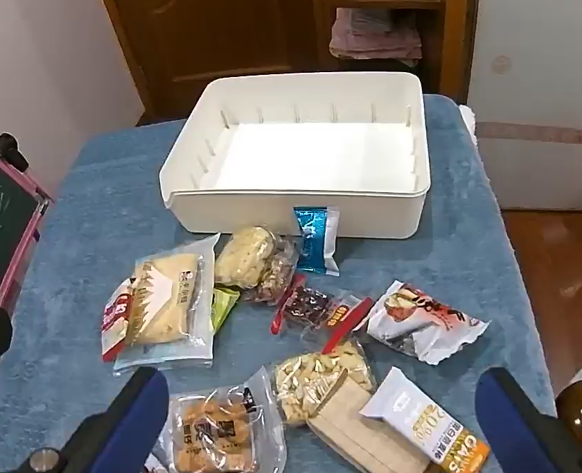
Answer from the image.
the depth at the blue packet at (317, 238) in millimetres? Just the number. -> 455
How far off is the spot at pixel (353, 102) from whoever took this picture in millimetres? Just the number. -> 606
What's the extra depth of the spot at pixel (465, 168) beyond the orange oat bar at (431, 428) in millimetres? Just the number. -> 224
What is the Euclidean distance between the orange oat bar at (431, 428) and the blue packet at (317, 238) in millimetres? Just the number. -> 229
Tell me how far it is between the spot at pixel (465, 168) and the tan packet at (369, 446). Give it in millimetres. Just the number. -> 387
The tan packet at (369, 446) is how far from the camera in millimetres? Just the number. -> 324
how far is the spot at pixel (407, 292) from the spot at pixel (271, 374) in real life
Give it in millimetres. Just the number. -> 157
